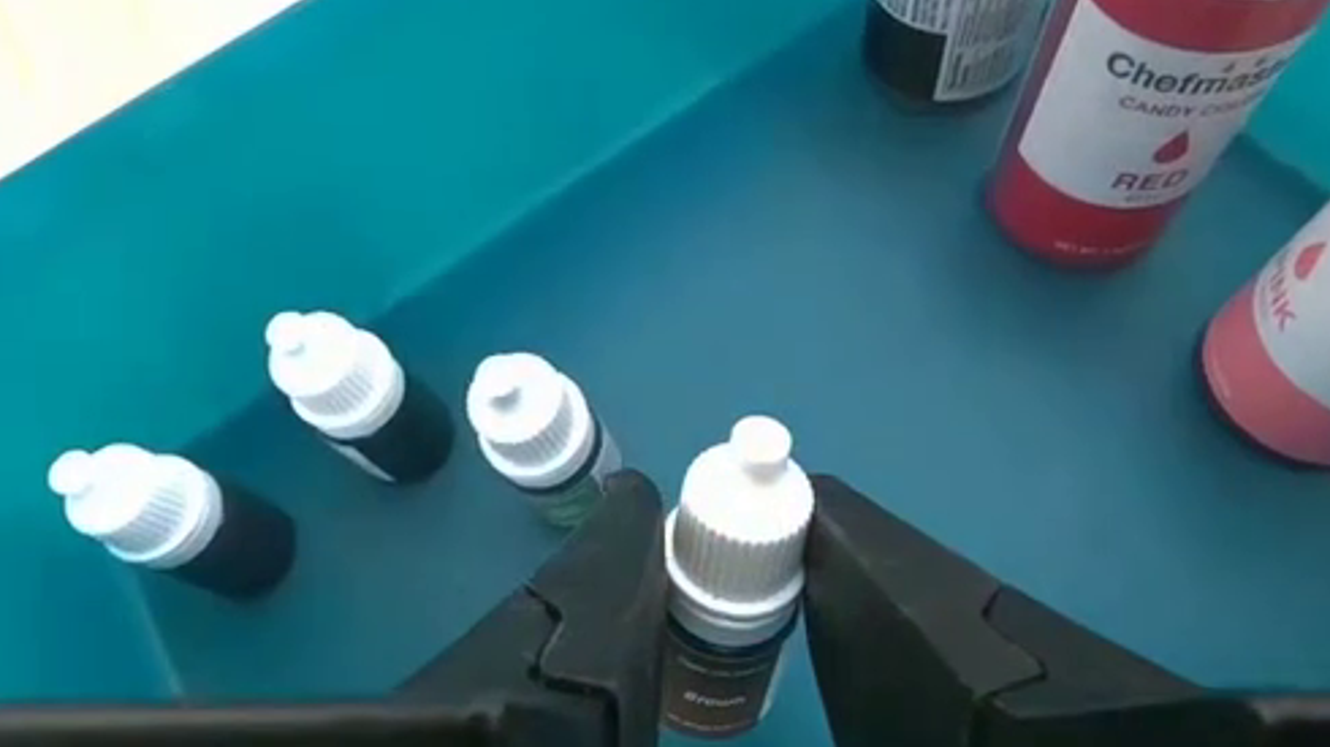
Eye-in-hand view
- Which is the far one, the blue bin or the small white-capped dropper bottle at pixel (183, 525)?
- The blue bin
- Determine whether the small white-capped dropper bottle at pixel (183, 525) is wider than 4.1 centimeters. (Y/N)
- N
